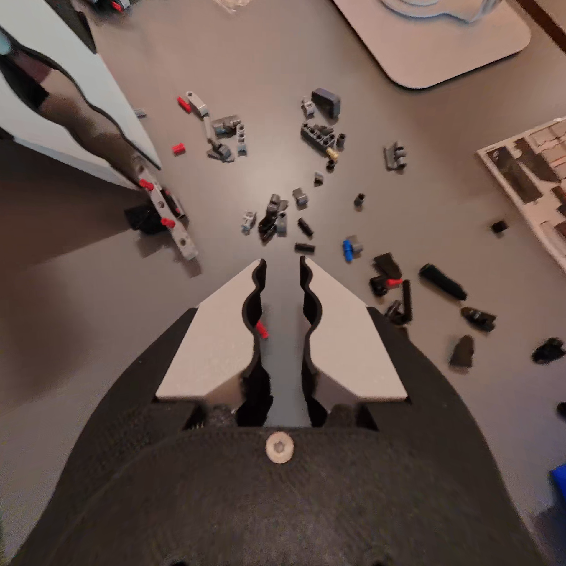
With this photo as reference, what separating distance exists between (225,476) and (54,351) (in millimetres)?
192

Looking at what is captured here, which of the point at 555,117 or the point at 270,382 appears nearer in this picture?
the point at 270,382

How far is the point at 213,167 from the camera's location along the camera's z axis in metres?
0.20

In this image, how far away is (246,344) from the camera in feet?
0.26

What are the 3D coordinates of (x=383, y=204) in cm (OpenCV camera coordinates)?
(8.5, -6.7, 20.1)

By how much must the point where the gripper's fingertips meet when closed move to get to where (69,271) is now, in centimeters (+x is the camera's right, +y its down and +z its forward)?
(-16.2, 0.6, 2.7)

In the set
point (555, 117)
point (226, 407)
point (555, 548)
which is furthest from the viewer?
point (555, 117)

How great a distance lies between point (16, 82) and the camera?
13.7 centimetres

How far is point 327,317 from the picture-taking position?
3.49 inches

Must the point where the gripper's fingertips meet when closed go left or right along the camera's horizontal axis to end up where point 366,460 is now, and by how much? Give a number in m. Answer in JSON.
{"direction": "right", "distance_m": 0.016}

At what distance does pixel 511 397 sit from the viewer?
168mm

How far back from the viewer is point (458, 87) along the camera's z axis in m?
0.23

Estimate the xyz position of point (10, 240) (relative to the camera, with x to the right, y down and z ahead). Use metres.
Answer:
(-0.211, -0.033, 0.183)

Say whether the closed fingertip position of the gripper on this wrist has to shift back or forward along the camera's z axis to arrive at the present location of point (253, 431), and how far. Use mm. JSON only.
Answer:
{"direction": "back", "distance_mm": 101}

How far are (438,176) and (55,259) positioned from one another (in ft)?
1.05

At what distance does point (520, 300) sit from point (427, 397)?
191 mm

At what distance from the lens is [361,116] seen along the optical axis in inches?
8.69

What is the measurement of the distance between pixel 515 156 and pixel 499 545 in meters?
0.29

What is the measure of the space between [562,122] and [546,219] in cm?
11.0

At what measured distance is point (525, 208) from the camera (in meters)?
0.20

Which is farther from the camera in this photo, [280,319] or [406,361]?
[280,319]

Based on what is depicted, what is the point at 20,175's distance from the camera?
19.6cm

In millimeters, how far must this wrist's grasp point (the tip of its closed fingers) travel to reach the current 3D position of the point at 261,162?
107

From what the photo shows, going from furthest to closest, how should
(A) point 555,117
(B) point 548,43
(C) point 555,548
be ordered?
(B) point 548,43, (A) point 555,117, (C) point 555,548

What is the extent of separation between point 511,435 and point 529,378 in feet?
0.14

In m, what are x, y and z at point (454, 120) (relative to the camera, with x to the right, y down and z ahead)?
(0.161, -0.153, 0.222)
